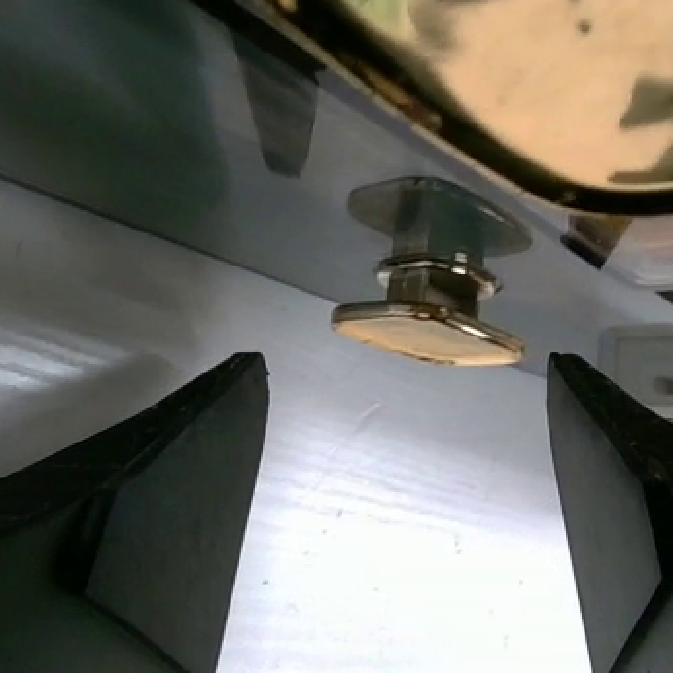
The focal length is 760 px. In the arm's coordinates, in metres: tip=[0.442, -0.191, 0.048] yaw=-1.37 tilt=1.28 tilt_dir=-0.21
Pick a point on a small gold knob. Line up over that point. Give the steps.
Small gold knob: pixel (426, 319)
Where the gripper would land: (401, 368)
Gap right in the picture ≈ -0.012 m (as if seen from straight overhead; perspective puts the point's pixel right of the landing spot)
Gap up in the picture ≈ 0.007 m
Picture right, in the arm's axes = (cos(yaw), sin(yaw)) = (cos(-1.37), sin(-1.37)) = (0.199, -0.980)
Picture up, in the arm's axes = (-sin(yaw), cos(yaw)) = (0.980, 0.199)
Move = gap right × picture right + gap up × picture up = -0.012 × (0.199, -0.980) + 0.007 × (0.980, 0.199) = (0.004, 0.013) m
Target = tip + move = (0.442, -0.191) + (0.004, 0.013) = (0.446, -0.178) m
Distance to move = √(0.004² + 0.013²) = 0.014 m
Lined up before the move (within 0.02 m)? 0.014 < 0.02, so yes
